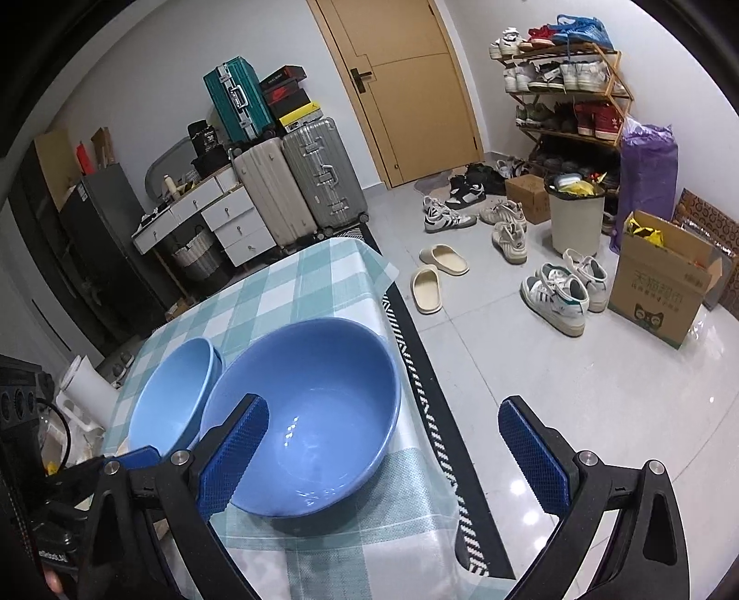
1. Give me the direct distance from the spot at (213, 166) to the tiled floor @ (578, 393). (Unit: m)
2.38 metres
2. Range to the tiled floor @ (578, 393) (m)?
0.68 metres
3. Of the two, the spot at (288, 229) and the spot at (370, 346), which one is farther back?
the spot at (288, 229)
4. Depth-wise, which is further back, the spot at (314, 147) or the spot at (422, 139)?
the spot at (422, 139)
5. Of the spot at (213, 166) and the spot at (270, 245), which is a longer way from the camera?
the spot at (270, 245)
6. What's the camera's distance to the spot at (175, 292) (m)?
2.10 metres
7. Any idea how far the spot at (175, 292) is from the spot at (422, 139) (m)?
2.77 metres
